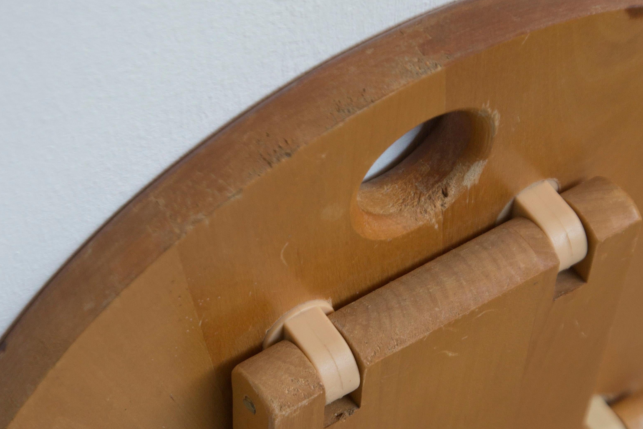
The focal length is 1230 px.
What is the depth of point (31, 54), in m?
0.33
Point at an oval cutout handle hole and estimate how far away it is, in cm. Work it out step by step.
Location: (423, 173)
Endpoints: (356, 229), (492, 114)
Apparent size = √((492 − 356)² + (229 − 114)²) = 178 px
Real size ≈ 6.0 cm
Depth = focal length × real size ÷ apparent size = 1230 × 6.0 ÷ 178 = 41.5 cm
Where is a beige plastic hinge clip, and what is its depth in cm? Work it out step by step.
Location: (318, 345)
Endpoints: (290, 309), (353, 390)
Apparent size = √((353 − 290)² + (390 − 309)²) = 103 px
Real size ≈ 3.3 cm
Depth = focal length × real size ÷ apparent size = 1230 × 3.3 ÷ 103 = 39.4 cm
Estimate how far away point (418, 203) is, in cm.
41.6
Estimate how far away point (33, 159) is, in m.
0.35
